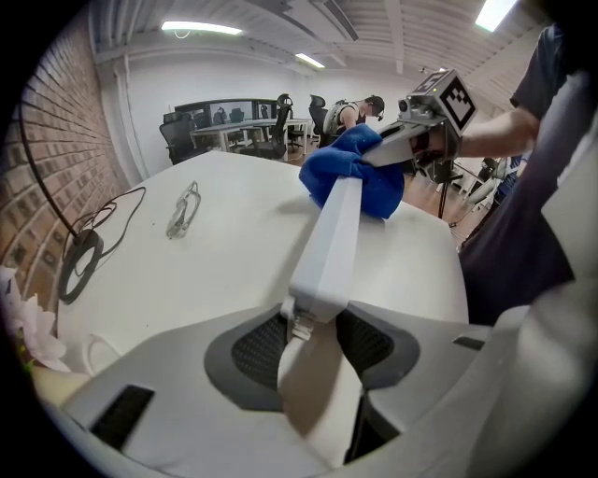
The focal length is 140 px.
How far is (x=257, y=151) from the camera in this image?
1582mm

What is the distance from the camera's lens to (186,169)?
32.1 cm

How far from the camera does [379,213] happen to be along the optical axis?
0.199 m

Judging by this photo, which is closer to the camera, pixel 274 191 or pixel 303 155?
pixel 274 191

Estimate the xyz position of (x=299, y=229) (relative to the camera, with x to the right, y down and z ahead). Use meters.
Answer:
(-0.014, -0.004, 0.176)

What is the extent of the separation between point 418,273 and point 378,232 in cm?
7.2

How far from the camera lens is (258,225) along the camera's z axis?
0.571 ft

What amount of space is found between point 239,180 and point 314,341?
29.8cm

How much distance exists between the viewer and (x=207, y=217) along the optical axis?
7.02 inches

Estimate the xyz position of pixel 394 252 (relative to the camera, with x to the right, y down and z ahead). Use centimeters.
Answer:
(10.3, 2.5, 15.9)

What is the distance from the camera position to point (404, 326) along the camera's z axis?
0.199 ft

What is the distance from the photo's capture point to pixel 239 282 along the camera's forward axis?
0.119m

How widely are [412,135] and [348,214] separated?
13.3 centimetres

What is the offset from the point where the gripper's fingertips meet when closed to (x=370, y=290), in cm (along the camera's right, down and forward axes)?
(4.9, 0.2, 1.3)

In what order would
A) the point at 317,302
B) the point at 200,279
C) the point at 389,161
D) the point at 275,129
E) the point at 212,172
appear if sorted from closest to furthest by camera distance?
the point at 317,302 < the point at 200,279 < the point at 389,161 < the point at 212,172 < the point at 275,129

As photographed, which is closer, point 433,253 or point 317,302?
point 317,302

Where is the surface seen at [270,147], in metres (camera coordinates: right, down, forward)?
(-0.523, -1.094, 1.618)

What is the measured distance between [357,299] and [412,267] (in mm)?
86

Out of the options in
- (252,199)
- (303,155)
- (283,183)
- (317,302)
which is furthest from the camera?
(303,155)

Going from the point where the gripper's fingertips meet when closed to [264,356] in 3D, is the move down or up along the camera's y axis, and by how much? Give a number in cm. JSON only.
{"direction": "down", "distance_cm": 2.6}

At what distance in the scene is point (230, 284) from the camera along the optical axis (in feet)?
0.380

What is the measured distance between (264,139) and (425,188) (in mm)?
3548

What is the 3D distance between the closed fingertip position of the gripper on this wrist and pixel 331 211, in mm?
73

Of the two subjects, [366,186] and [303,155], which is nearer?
[366,186]

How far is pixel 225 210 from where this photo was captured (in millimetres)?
192

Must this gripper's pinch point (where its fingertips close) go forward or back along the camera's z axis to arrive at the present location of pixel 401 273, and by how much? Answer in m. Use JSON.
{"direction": "forward", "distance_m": 0.029}

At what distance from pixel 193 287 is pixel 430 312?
0.235 m
